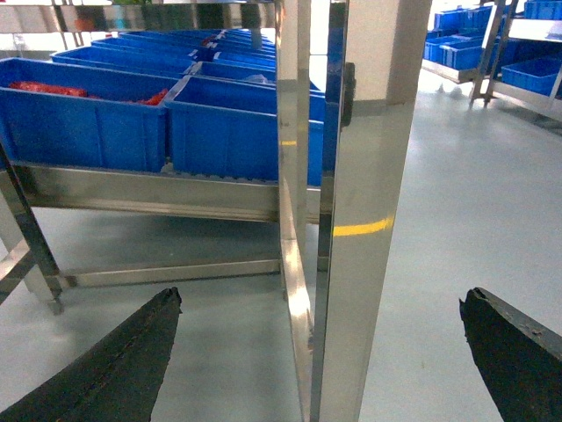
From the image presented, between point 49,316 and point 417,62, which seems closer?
point 417,62

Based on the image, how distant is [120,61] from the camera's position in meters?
1.428

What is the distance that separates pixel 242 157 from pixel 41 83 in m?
0.672

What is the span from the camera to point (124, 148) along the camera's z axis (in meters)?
0.835

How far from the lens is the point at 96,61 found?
1.380 m

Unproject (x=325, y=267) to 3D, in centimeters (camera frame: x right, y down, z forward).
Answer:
(2.6, 3.2, 23.5)

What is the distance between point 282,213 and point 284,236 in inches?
2.30

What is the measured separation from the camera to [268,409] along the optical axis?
0.678 meters

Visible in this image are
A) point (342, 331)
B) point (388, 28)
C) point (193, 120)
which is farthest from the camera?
point (193, 120)

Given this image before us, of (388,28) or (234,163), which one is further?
(234,163)

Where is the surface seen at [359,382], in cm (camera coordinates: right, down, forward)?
(6.2, 13.9, 29.7)

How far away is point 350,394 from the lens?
0.297 meters

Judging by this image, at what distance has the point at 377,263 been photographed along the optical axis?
0.223 metres

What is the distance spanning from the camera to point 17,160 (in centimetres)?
81.1

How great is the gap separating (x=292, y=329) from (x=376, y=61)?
1.680ft

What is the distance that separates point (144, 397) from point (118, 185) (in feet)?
2.729

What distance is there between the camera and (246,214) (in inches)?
35.83

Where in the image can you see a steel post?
[360,220]
